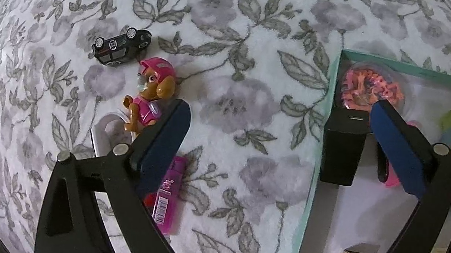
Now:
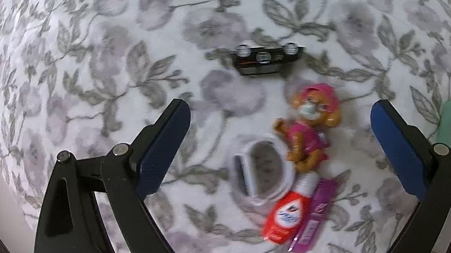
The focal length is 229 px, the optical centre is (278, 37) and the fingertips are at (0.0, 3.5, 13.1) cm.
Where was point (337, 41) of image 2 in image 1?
[190, 21]
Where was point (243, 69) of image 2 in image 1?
[101, 58]
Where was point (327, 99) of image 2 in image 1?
[154, 70]
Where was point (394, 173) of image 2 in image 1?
[260, 151]
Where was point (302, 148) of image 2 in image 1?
[136, 118]
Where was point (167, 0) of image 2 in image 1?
[69, 20]
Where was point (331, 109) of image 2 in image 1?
[158, 80]
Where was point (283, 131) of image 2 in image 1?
[130, 107]
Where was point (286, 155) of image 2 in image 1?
[126, 126]
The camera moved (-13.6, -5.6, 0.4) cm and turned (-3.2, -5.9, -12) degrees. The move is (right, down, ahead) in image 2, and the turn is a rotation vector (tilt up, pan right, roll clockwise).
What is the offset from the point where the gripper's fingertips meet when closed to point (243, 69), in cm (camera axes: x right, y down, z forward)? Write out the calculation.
Same point in image 1: (101, 58)
Lens distortion: too large to triangulate
Depth ≈ 20.5 cm
Right of the camera = (x − centre x) × depth / focal length = (243 − 278) × 20.5 / 229 = -3.1 cm
Down from the camera = (y − centre y) × depth / focal length = (69 − 37) × 20.5 / 229 = 2.9 cm
From the fingertips = (right, down, depth) − fingertips = (-3.1, 2.9, 20.5) − (0.0, 3.5, 13.1) = (-3.1, -0.6, 7.4) cm
Is that point where the fingertips would close? no
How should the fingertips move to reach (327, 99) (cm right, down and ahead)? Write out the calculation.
Same point in image 1: (154, 70)
Lens distortion: too large to triangulate
Depth ≈ 19.0 cm
Right of the camera ≈ 4.2 cm
Down from the camera ≈ 5.3 cm
From the fingertips = (right, down, depth) − fingertips = (4.2, 5.3, 19.0) − (0.0, 3.5, 13.1) = (4.2, 1.8, 5.9) cm
Is that point where the fingertips would close? no
